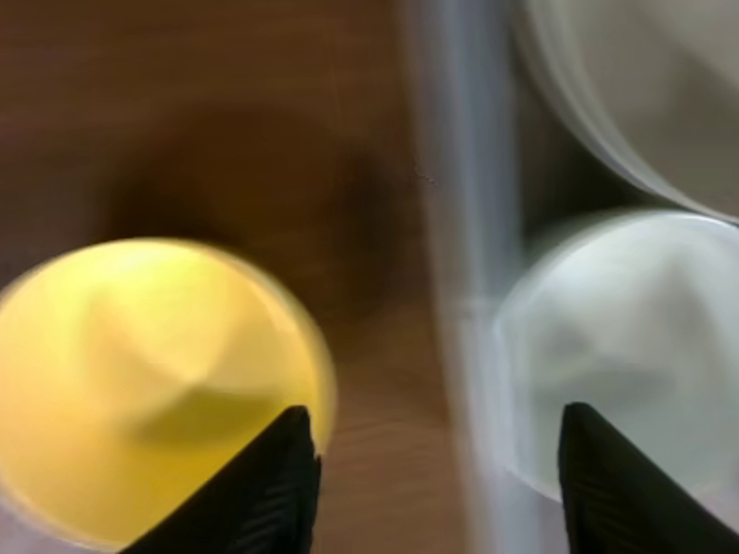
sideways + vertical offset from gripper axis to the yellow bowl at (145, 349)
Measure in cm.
left by 12.4, then down by 8.2
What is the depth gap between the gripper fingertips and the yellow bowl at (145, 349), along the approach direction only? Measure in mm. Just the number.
127
